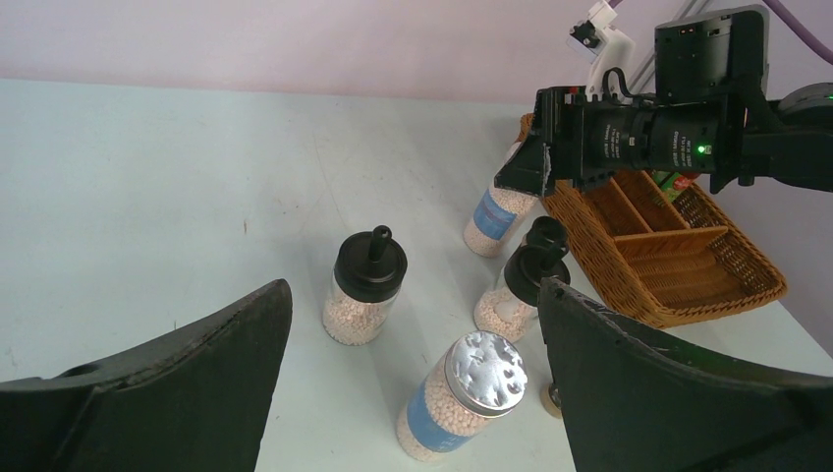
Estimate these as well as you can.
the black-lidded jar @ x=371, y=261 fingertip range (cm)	21.3
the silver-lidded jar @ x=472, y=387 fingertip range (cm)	15.7
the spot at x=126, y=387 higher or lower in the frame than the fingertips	lower
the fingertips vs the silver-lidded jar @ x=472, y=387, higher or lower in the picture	higher
